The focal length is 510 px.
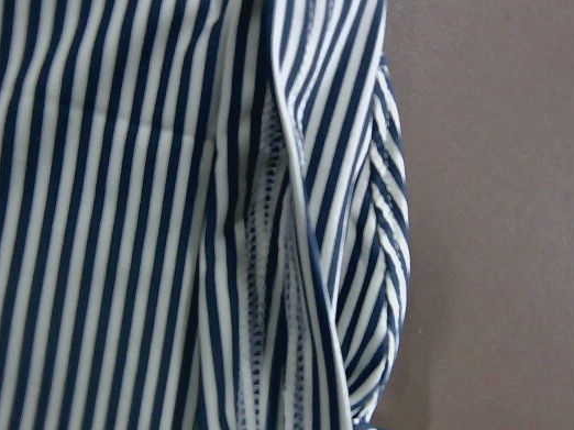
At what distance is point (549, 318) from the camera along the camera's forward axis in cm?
18.1

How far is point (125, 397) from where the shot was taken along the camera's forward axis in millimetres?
141

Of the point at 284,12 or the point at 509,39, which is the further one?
the point at 509,39

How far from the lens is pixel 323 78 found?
0.147 m

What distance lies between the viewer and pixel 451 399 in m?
0.171

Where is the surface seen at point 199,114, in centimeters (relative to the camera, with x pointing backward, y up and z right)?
(-14.4, 2.9, -2.5)

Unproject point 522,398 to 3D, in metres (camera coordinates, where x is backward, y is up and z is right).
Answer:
(-0.178, -0.063, 0.081)

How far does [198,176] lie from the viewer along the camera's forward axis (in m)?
0.145

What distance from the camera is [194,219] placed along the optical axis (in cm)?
14.6

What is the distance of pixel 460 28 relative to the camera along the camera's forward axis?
0.566 feet

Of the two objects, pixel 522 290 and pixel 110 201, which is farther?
pixel 522 290

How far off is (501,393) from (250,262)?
0.331 feet

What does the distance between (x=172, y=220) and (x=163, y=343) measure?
0.115 ft

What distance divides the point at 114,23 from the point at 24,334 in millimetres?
88

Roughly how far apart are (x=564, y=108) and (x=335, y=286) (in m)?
0.109

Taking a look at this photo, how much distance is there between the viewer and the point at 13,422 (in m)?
0.134

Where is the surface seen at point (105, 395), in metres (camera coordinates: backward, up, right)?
(-0.140, -0.050, -0.050)

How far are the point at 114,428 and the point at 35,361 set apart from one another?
0.029 m

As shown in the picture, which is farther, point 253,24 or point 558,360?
point 558,360

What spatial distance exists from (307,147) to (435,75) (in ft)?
0.190

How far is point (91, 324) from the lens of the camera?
139 mm
